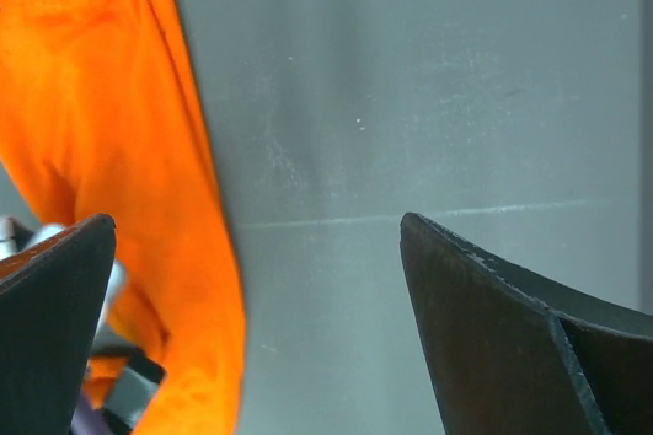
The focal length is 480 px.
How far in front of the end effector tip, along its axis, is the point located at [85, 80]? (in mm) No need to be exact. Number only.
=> 144
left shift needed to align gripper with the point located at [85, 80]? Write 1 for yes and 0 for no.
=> 1
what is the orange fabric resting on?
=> a grey surface
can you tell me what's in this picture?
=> a bright orange cloth lies on a scuffed grey surface beside a few partly hidden items, with two dark gripper fingers reaching in from the sides.
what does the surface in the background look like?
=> it's a flat, grey surface with scuffs, small specks and a faint pale line across it.
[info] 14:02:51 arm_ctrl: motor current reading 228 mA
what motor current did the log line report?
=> the log reported a motor current of 228 mA.
